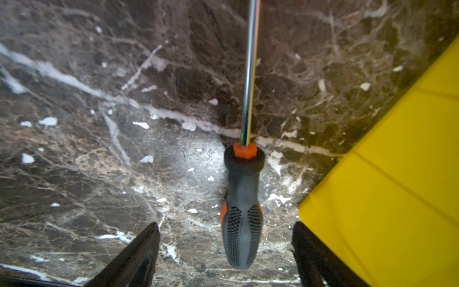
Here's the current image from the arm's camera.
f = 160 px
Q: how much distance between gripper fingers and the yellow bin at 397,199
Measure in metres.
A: roughly 0.093 metres
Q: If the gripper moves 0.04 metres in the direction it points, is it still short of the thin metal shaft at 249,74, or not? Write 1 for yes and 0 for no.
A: 0
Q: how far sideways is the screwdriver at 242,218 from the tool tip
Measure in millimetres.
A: right by 12 millimetres
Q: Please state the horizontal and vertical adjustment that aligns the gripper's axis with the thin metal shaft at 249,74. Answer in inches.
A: right by 0.5 inches; up by 3.1 inches
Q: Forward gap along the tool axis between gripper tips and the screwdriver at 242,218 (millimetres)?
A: roughly 8 millimetres
